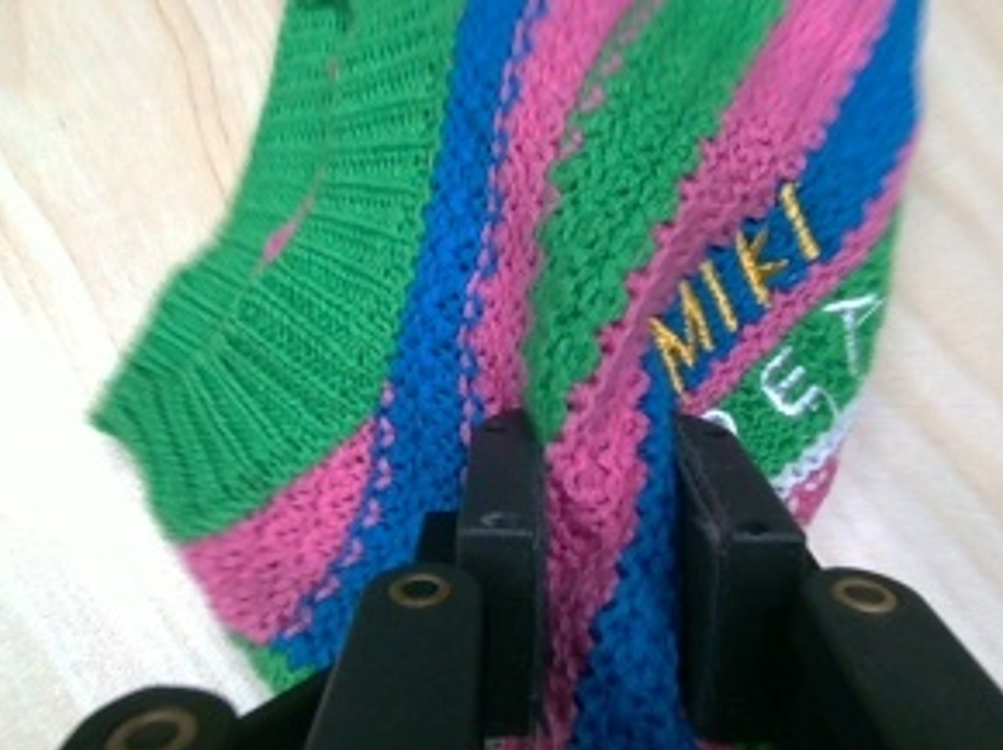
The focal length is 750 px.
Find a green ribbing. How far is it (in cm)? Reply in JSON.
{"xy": [686, 60], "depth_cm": 9.7}
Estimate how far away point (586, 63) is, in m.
0.095
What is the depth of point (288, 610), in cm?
9.3
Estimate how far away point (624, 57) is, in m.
0.096
